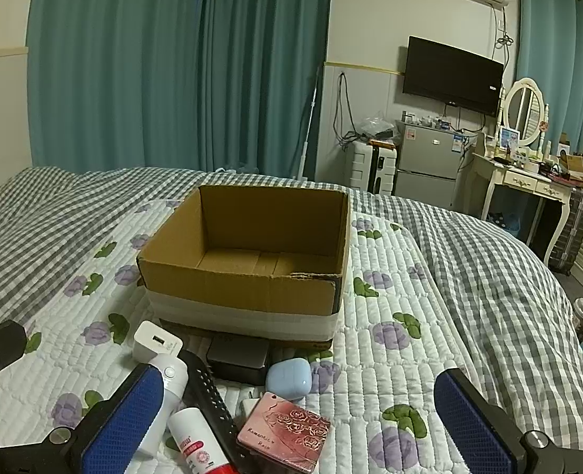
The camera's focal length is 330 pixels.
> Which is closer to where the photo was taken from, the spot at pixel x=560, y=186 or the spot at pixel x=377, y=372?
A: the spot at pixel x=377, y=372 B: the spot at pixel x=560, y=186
A
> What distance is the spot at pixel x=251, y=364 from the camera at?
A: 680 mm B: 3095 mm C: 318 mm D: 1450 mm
C
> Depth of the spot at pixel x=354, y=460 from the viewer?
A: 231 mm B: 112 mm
A
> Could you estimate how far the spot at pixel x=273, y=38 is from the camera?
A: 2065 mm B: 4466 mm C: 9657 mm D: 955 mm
A
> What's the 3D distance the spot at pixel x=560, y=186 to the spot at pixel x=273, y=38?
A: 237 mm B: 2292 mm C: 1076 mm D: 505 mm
B
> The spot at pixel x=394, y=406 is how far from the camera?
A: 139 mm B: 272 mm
B
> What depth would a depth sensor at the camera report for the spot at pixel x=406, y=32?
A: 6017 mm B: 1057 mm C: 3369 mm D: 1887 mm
D
